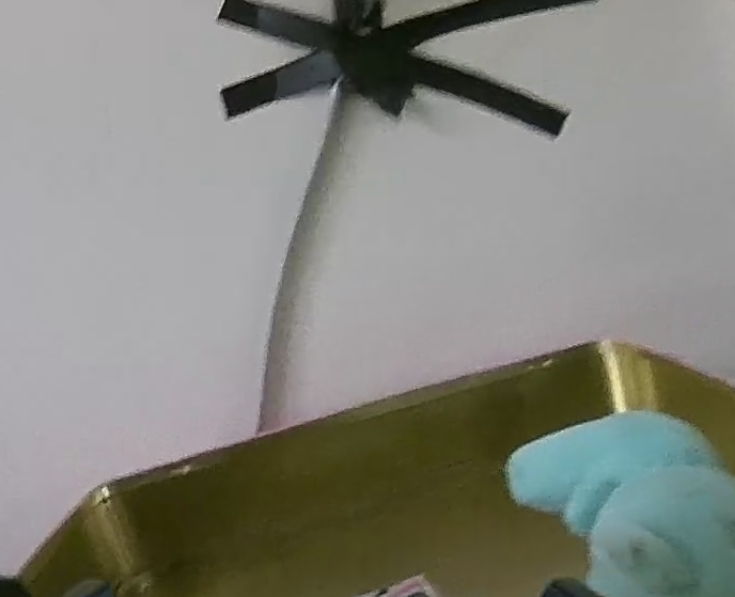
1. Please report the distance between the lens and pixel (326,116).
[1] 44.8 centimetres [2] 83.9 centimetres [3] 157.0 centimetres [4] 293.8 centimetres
1
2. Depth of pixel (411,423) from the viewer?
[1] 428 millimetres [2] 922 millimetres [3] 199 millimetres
1
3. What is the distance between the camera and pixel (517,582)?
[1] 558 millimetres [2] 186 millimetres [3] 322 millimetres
3
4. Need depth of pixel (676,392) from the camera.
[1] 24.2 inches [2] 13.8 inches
2
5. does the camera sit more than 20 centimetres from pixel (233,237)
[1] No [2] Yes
2
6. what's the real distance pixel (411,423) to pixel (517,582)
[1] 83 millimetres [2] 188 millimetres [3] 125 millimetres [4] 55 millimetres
3
